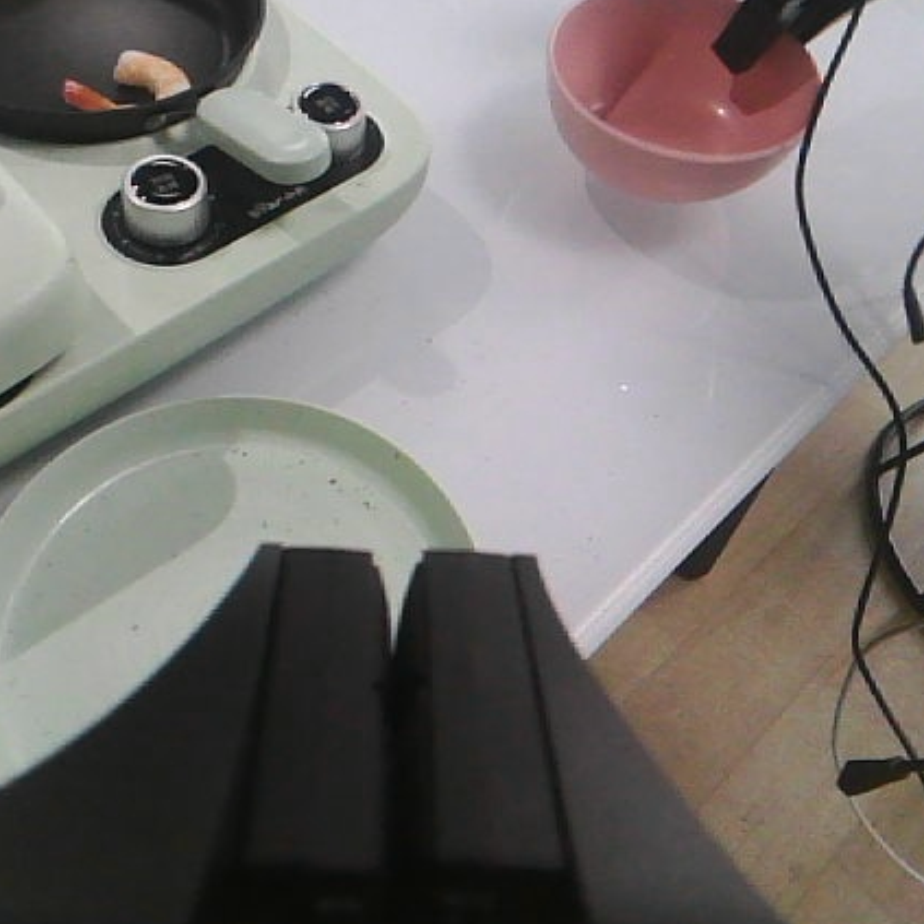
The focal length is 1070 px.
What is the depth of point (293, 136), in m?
0.414
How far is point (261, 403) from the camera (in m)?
0.435
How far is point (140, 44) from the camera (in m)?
0.506
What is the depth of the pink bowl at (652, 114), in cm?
53.5
